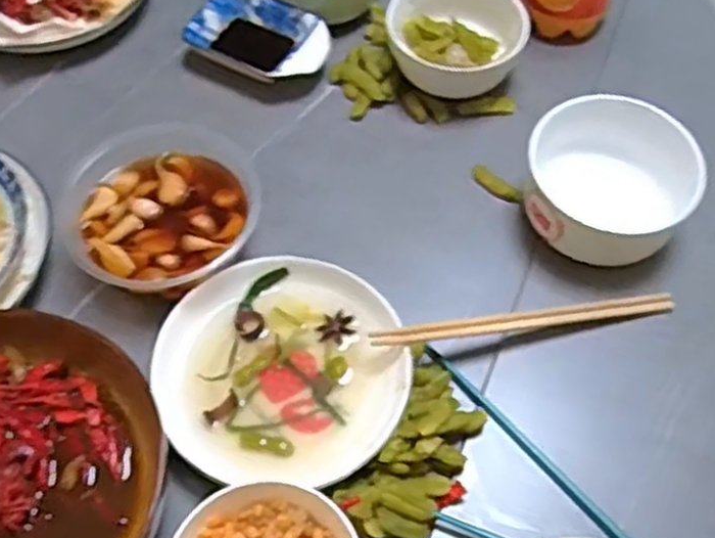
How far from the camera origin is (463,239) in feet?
2.21

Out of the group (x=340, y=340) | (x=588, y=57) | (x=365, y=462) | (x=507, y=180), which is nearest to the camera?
(x=365, y=462)

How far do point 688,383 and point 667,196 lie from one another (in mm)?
140

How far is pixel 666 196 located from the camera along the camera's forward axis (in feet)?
2.00

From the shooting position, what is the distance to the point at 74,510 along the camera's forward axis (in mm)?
531

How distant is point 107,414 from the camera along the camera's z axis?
0.56 meters

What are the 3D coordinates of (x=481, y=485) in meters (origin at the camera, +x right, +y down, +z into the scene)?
(0.086, 0.150, 0.563)

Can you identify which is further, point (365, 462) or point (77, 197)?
point (77, 197)

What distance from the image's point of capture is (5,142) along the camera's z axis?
724 mm

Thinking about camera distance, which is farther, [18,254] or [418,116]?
[418,116]

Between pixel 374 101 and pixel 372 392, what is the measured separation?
0.29 m

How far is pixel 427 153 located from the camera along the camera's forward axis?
0.72 meters

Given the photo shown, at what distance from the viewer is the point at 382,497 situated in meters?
0.54

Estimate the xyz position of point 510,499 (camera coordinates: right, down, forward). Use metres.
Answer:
(0.106, 0.160, 0.559)

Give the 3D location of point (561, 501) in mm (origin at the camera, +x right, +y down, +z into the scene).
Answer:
(142, 161, 560)

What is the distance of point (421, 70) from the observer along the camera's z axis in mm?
732

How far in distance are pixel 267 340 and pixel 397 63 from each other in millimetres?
290

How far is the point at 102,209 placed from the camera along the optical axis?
0.63 m

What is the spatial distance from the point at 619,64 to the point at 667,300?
0.864 feet

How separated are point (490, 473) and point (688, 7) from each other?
0.52 metres

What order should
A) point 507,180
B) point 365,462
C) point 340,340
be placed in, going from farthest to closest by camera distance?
point 507,180 > point 340,340 > point 365,462

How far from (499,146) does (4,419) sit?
1.482ft

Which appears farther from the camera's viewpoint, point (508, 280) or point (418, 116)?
point (418, 116)
